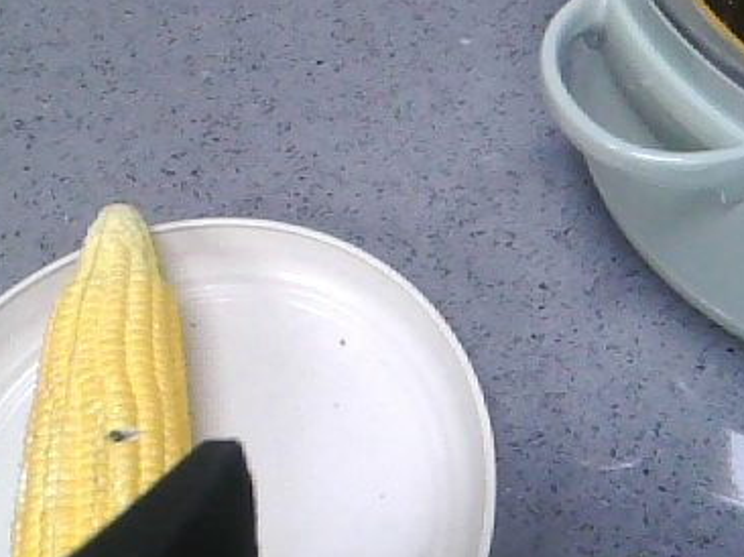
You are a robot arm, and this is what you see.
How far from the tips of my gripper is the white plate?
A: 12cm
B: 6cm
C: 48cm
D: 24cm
D: 24cm

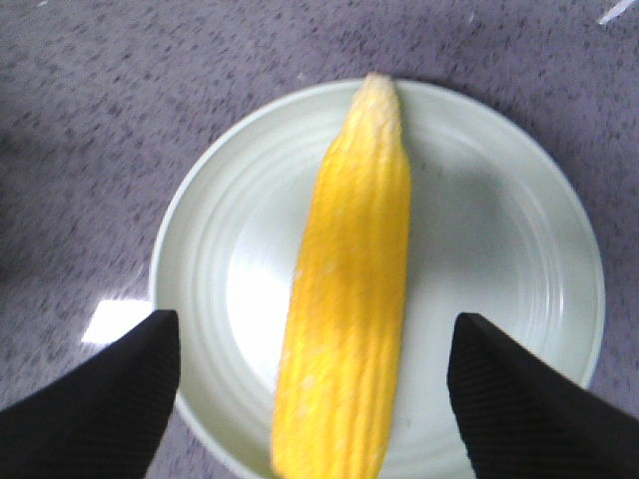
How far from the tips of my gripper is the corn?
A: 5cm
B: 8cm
B: 8cm

